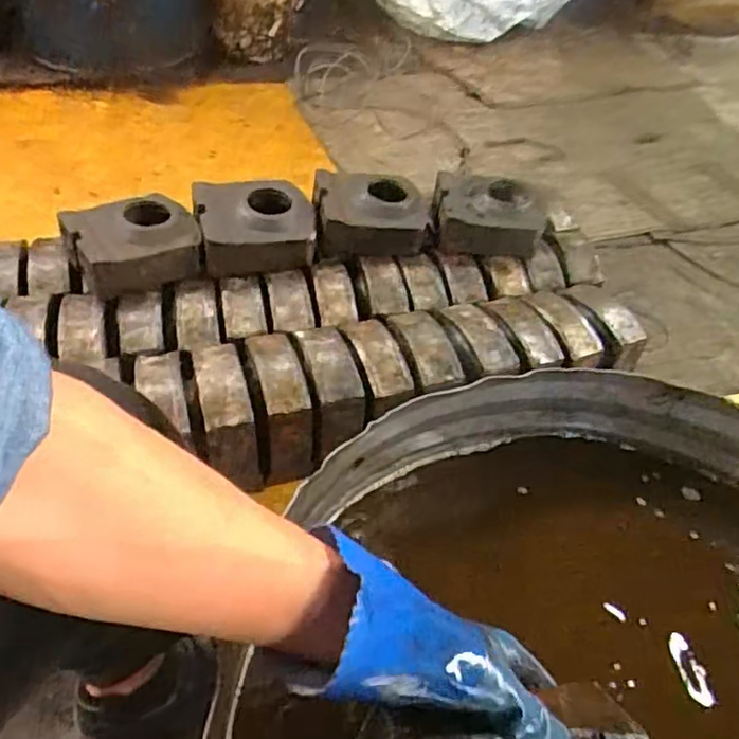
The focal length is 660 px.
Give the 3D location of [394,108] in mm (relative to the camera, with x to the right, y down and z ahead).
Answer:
(79, -833, 2109)

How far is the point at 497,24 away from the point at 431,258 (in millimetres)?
1693

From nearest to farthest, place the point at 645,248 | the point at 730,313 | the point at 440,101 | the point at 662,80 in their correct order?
the point at 730,313, the point at 645,248, the point at 440,101, the point at 662,80

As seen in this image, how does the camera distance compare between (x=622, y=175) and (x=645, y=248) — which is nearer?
(x=645, y=248)

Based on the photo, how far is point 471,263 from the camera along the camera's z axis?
3.774 feet

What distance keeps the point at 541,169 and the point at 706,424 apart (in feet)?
4.57

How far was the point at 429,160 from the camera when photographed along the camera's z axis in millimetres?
1850

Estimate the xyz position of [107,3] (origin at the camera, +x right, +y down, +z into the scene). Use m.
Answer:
(-0.793, -1.107, 1.999)

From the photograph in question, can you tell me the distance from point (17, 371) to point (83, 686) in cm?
47.8

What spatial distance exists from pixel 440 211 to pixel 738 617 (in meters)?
0.78

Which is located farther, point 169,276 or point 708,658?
point 169,276

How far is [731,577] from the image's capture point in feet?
1.89

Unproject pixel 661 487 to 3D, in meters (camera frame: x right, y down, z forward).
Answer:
(0.282, 0.114, 0.639)

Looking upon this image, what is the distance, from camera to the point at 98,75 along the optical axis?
2.11 metres

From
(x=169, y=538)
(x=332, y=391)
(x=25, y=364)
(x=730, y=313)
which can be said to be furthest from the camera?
(x=730, y=313)

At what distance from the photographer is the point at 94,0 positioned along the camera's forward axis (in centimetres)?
199.4

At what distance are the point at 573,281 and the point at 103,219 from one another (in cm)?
78.9

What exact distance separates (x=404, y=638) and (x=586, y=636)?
225 mm

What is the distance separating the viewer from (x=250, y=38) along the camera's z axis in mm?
2146

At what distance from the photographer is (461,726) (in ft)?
1.34

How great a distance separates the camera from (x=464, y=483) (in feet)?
2.10

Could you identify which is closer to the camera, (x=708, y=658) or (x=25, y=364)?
(x=25, y=364)

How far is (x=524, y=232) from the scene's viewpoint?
114.6 cm
